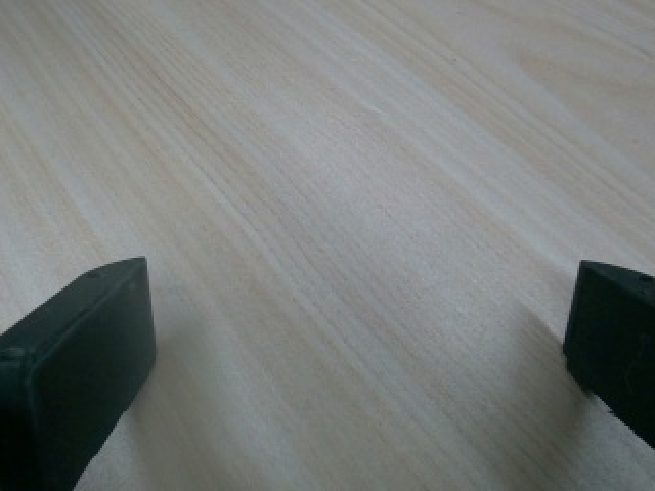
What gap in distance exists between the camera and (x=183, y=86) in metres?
0.14

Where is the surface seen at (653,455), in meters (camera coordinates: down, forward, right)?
(0.042, 0.091, 0.066)

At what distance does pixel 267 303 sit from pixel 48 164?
0.07m

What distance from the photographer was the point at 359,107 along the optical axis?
0.13 metres

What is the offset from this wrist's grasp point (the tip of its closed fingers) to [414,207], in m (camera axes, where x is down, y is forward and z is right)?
(-0.016, 0.004, 0.017)

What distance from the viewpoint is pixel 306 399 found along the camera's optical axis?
0.310 feet

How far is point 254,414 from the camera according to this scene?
93 mm

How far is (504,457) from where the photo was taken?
3.55 inches

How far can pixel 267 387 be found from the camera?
9.6 cm

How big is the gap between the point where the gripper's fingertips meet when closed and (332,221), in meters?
0.01

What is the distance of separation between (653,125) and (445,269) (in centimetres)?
8.1

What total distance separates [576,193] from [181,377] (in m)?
0.11

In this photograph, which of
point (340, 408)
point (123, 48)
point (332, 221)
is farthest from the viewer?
point (123, 48)

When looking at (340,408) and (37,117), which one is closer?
(340,408)

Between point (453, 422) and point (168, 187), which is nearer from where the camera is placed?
point (453, 422)

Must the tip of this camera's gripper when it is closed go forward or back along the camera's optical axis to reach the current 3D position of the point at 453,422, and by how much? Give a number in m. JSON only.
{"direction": "back", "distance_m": 0.020}

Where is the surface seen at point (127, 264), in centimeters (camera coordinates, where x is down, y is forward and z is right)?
(0.4, 7.9, -3.6)

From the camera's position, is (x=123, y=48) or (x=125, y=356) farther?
(x=123, y=48)

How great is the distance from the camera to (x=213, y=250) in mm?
110

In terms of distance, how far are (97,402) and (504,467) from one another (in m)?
0.08

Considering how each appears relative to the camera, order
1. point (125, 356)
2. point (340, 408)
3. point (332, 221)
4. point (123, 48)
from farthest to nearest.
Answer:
1. point (123, 48)
2. point (332, 221)
3. point (340, 408)
4. point (125, 356)

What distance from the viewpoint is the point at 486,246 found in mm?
112

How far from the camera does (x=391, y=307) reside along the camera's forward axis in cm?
10.4

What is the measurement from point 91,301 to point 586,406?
9.8 centimetres

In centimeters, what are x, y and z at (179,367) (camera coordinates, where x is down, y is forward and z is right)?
(2.7, 9.7, -3.3)

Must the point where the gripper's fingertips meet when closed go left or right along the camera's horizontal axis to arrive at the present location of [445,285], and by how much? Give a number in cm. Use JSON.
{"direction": "right", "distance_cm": 2.2}

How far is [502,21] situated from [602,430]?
12.9cm
